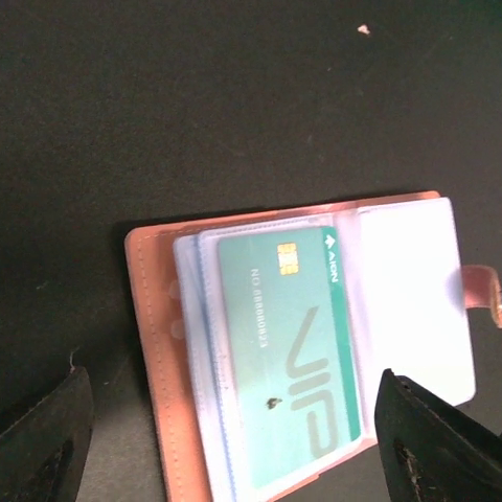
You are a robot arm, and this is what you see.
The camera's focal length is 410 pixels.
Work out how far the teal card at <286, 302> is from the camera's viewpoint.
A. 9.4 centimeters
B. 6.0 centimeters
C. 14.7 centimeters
C. 14.7 centimeters
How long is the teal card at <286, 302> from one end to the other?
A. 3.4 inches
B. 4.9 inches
A. 3.4 inches
